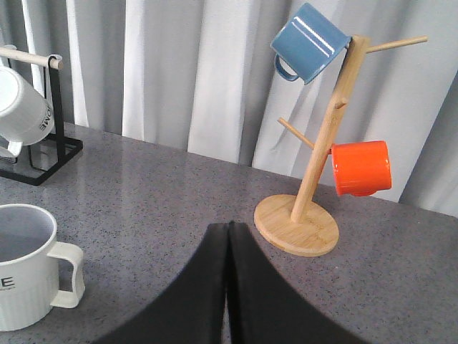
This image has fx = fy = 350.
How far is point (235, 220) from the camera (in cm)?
54.5
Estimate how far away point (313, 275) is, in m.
0.474
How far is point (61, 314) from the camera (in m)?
0.371
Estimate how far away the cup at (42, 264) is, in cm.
35.3
